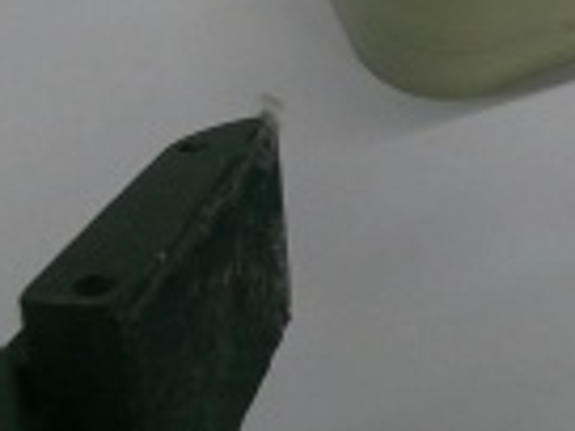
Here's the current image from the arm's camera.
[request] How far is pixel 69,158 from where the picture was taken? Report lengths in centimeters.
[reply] 18.3cm or so.
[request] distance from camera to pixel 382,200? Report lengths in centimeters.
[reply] 16.9cm, roughly.
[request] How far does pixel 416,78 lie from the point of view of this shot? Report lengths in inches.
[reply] Roughly 6.9in from the viewpoint.
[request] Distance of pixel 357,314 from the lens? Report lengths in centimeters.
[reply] The depth is 15.9cm.
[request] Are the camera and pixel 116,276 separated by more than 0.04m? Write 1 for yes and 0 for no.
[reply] 1
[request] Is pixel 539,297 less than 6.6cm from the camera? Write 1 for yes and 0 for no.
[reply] 0
